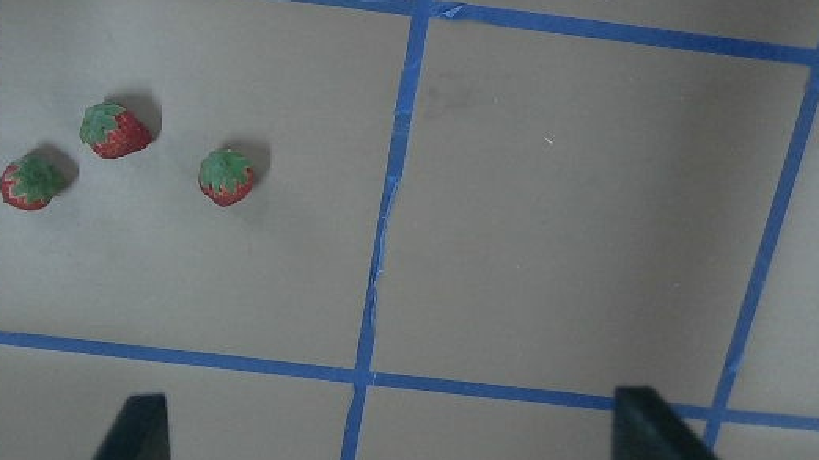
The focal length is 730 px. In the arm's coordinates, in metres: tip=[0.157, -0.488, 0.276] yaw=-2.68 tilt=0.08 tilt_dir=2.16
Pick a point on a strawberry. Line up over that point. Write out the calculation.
Strawberry: at (113, 134)
Going straight down, the gripper lands at: (350, 156)
Offset right in the picture ≈ -0.130 m
Offset up in the picture ≈ 0.022 m
Picture right, in the arm's axes = (cos(yaw), sin(yaw)) = (cos(-2.68), sin(-2.68)) = (-0.895, -0.445)
Picture up, in the arm's axes = (-sin(yaw), cos(yaw)) = (0.445, -0.895)
Move = offset right × picture right + offset up × picture up = -0.130 × (-0.895, -0.445) + 0.022 × (0.445, -0.895) = (0.126, 0.038) m
New position = tip + move = (0.157, -0.488) + (0.126, 0.038) = (0.283, -0.450) m
Distance to move = √(0.126² + 0.038²) = 0.132 m
Lined up before moving (within 0.02 m)? 0.132 ≥ 0.02, so no
